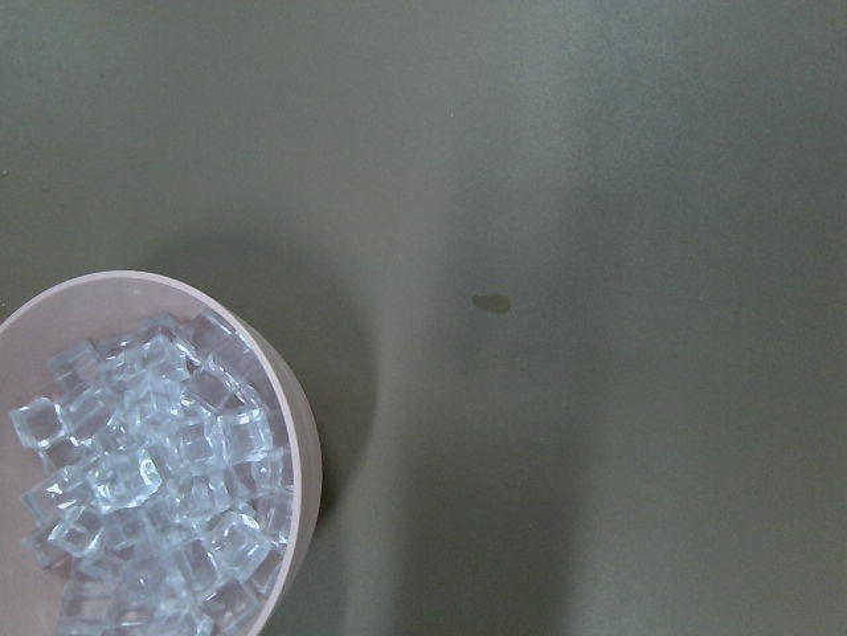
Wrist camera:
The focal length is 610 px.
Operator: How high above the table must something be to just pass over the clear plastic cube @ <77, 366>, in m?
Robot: 0.061 meters
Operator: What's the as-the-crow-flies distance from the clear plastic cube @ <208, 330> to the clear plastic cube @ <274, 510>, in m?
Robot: 0.099 meters
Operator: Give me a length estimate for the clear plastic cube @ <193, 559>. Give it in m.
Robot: 0.027 meters
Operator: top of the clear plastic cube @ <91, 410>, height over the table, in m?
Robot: 0.060 meters
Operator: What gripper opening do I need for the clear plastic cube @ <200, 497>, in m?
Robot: 0.026 meters
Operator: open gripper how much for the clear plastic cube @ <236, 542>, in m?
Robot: 0.030 meters
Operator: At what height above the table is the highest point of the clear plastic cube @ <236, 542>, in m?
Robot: 0.056 meters
